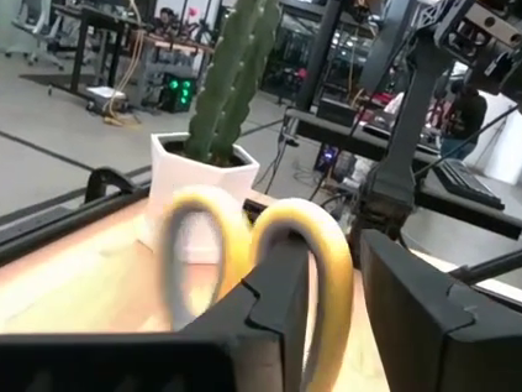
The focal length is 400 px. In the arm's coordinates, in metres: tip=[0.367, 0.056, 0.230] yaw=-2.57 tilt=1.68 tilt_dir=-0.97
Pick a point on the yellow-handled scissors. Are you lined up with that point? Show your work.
Yellow-handled scissors: at (295, 208)
Going straight down, the gripper lands: below the image
Offset right in the image: about -0.012 m
Offset up in the image: about 0.000 m
Image right, in the arm's axes = (cos(yaw), sin(yaw)) = (cos(-2.57), sin(-2.57)) = (-0.841, -0.541)
Image up, in the arm's axes = (-sin(yaw), cos(yaw)) = (0.541, -0.841)
Move = offset right * image right + offset up * image up = -0.012 * (-0.841, -0.541) + 0.000 * (0.541, -0.841) = (0.010, 0.006) m
Target = tip + move = (0.367, 0.056) + (0.010, 0.006) = (0.377, 0.062) m
Length of the move = sqrt(0.010^2 + 0.006^2) = 0.012 m
Lined up (within 0.02 m)? 0.012 < 0.02, so yes
